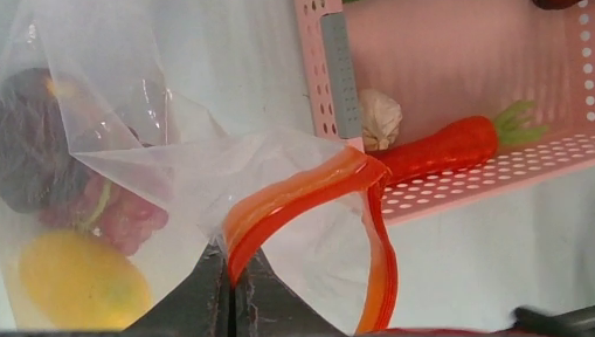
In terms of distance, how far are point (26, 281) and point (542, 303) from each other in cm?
48.2

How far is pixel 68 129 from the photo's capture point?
0.330 m

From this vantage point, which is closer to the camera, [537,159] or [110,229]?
[110,229]

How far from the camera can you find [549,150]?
457 mm

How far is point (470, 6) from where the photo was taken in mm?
459

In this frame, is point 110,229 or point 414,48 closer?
point 110,229

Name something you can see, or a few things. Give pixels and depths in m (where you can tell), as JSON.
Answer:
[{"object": "yellow lemon", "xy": [74, 277], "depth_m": 0.322}, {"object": "orange carrot", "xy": [456, 144], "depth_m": 0.426}, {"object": "dark round fruit", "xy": [22, 138], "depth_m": 0.320}, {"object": "clear zip-top bag", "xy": [117, 149]}]

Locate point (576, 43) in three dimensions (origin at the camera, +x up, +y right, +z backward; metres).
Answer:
(0.115, 0.256, -0.496)

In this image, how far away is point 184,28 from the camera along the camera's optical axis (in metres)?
0.364

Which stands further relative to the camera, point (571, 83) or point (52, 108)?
point (571, 83)

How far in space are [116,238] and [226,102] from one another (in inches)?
5.10

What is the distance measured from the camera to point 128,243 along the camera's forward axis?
0.332m

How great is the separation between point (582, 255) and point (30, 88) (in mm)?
540

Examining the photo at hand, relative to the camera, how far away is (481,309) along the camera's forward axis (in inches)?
19.70

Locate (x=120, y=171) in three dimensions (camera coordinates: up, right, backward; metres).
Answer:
(-0.002, -0.115, -0.315)

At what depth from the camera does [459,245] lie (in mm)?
482

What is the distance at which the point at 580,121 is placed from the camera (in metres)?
0.505

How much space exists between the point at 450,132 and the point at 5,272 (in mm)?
358
